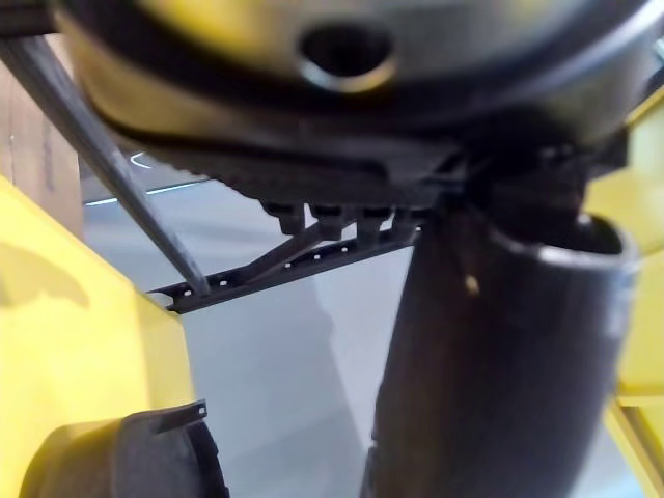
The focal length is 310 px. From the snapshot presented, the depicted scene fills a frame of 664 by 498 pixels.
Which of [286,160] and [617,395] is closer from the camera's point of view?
[286,160]

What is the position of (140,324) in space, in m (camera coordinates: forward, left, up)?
(0.362, 0.237, -0.064)

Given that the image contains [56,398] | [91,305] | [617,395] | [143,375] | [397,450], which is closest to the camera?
[397,450]

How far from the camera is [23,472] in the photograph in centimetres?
14.8

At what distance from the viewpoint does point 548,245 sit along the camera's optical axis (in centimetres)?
4.4

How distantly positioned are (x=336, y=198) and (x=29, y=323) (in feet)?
0.754

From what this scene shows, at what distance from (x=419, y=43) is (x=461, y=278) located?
0.110 feet

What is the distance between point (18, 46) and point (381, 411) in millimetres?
224

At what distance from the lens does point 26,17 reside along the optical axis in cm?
12.8

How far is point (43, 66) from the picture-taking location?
156mm

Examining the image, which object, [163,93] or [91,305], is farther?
[91,305]

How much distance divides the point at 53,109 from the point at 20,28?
5.3cm

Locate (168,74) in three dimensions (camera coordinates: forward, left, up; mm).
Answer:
(42, 24, 26)

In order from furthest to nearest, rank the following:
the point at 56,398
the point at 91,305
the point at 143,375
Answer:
the point at 143,375 > the point at 91,305 > the point at 56,398

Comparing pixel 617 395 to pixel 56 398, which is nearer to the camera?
pixel 56 398

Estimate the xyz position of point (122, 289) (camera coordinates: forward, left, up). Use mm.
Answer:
(338, 240, -23)

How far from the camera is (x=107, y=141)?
0.221 m

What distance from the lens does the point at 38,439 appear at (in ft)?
0.543

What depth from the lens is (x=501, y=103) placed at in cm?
4.2

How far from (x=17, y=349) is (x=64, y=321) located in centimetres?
5.6

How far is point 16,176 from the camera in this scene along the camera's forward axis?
400 mm

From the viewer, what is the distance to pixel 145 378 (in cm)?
33.1
